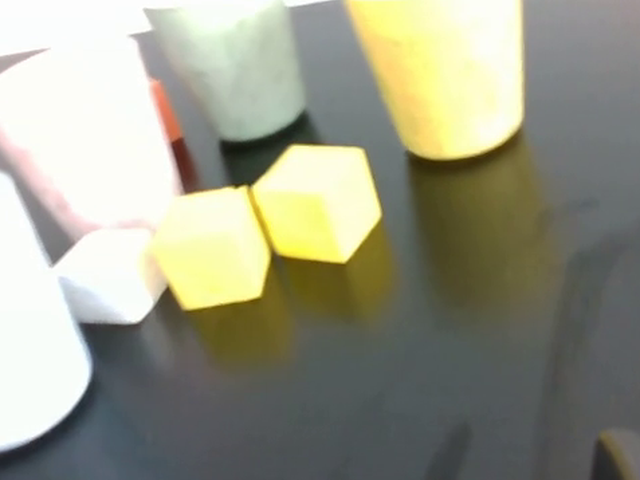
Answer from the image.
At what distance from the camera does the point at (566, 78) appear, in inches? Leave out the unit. 16.6
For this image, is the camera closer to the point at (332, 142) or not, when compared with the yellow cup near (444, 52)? Nope.
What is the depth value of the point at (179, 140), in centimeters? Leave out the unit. 49.8
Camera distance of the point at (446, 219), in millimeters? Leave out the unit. 348
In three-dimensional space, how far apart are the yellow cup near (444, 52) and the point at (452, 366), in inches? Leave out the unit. 5.6
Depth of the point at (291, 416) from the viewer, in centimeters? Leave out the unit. 27.6
